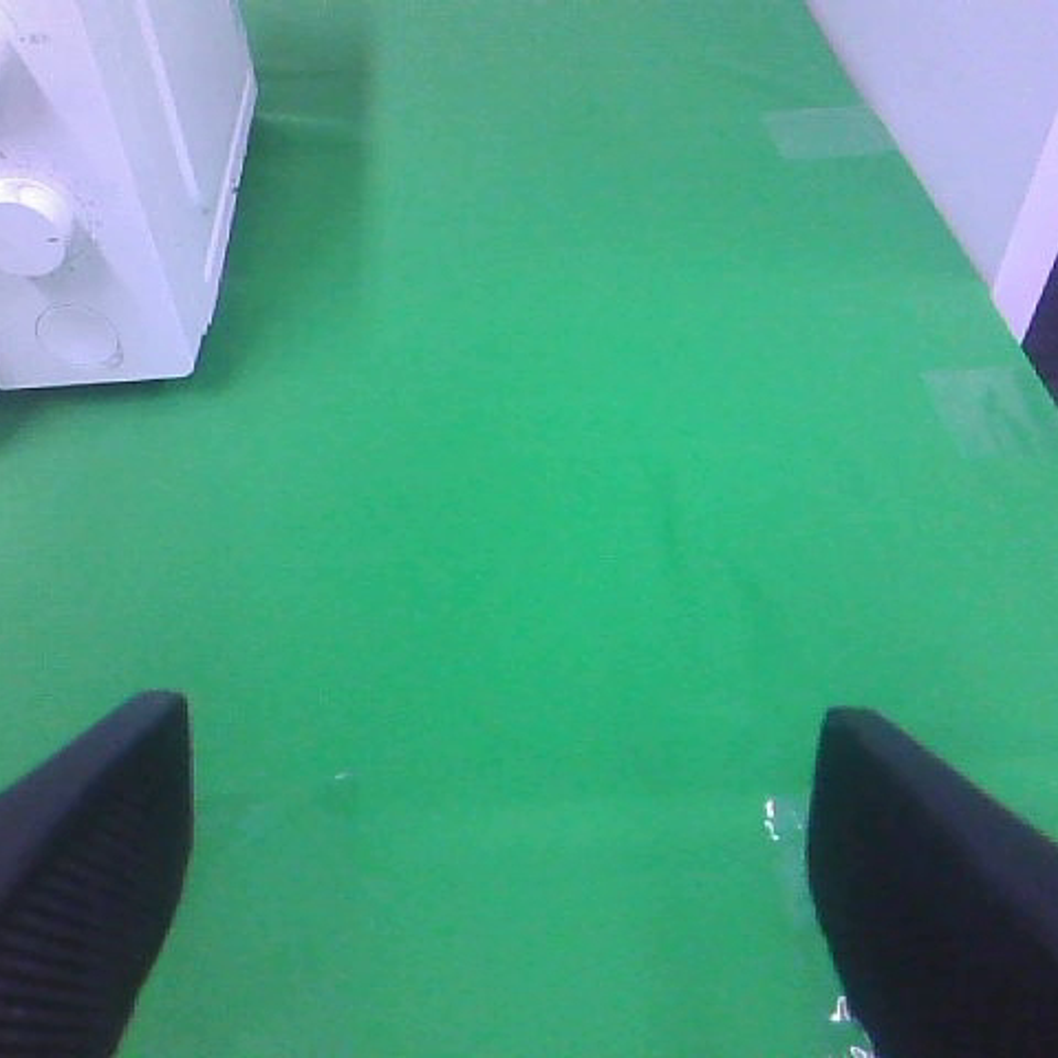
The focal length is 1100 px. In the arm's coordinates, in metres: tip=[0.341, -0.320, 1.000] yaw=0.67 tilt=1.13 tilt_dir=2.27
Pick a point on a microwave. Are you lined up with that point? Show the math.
Microwave: pixel (162, 155)
Going straight down, the gripper lands: below the image
Gap right in the image ~ -0.151 m
Gap up in the image ~ 0.376 m
Image right, in the arm's axes = (cos(yaw), sin(yaw)) = (cos(0.67), sin(0.67)) = (0.784, 0.621)
Image up, in the arm's axes = (-sin(yaw), cos(yaw)) = (-0.621, 0.784)
Move = gap right * image right + gap up * image up = -0.151 * (0.784, 0.621) + 0.376 * (-0.621, 0.784) = (-0.352, 0.201) m
Goal = tip + move = (0.341, -0.320) + (-0.352, 0.201) = (-0.011, -0.119) m
Distance to move = sqrt((-0.352)**2 + 0.201**2) = 0.405 m
Lined up (within 0.02 m)? 0.405 >= 0.02, so no
